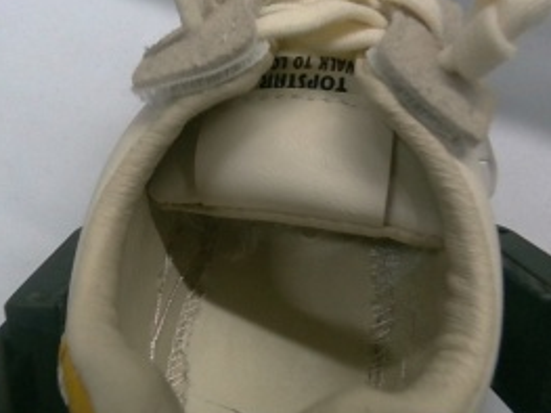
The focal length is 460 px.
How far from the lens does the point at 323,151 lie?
6.3 centimetres

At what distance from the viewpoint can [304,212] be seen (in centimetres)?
6.4

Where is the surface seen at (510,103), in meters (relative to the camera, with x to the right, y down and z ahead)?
(0.072, -0.032, 0.145)

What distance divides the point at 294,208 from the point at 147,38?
116 mm

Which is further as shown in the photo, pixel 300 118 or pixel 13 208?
pixel 13 208

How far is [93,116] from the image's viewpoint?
13.8 cm

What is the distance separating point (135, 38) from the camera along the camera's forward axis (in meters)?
0.15

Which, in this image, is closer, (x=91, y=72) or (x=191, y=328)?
(x=191, y=328)

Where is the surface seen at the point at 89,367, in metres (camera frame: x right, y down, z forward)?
(-0.022, 0.019, 0.051)

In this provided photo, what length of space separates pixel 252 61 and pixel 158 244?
0.03 m

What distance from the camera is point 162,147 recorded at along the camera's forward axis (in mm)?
61

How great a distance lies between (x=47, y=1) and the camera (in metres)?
0.16

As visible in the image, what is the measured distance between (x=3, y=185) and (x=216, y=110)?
0.09 m

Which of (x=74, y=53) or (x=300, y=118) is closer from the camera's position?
(x=300, y=118)

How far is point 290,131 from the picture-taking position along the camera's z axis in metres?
0.06

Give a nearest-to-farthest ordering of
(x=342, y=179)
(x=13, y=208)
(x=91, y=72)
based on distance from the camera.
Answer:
(x=342, y=179) < (x=13, y=208) < (x=91, y=72)

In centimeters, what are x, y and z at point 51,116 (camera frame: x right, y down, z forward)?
(-7.0, -2.8, 13.8)

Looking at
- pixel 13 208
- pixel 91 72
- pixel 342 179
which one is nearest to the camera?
pixel 342 179

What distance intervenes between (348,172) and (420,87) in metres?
0.01

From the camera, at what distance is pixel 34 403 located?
2.42 inches

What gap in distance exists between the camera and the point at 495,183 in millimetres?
128
